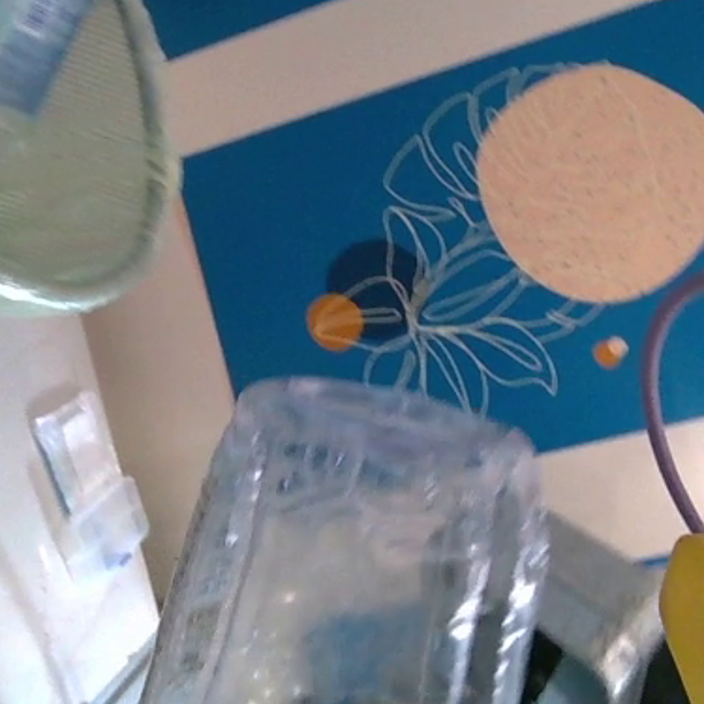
How far must I push the gripper forward so the fingertips line up with the round translucent bin seen at [98, 246]? [millimetres] Digits only.
Answer: 212
The distance from the gripper fingertips to the blue label seen at [2, 10] is what? [millimetres] Digits only.
Answer: 283
Give me the side offset to the round translucent bin seen at [98, 246], measured from the fingertips. [millimetres] Digits only. Use signs: + is right.
Answer: -76
